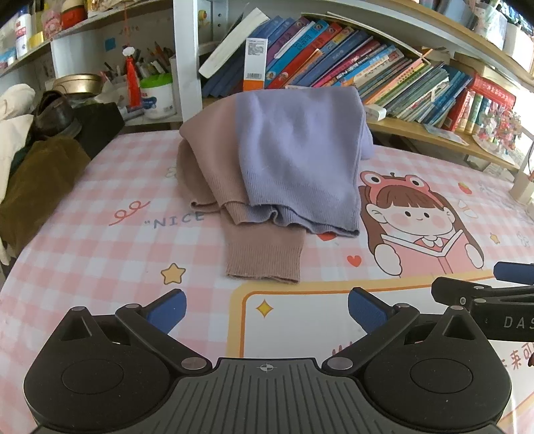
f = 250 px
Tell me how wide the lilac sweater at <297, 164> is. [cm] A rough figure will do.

Looks like 24 centimetres.

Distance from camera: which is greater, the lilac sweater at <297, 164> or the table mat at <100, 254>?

Probably the lilac sweater.

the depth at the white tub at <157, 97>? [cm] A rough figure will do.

45 centimetres from the camera.

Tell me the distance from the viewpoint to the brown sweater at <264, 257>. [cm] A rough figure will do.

Roughly 25 centimetres from the viewpoint.

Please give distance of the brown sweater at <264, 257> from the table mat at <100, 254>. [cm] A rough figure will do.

Estimated: 19 centimetres.

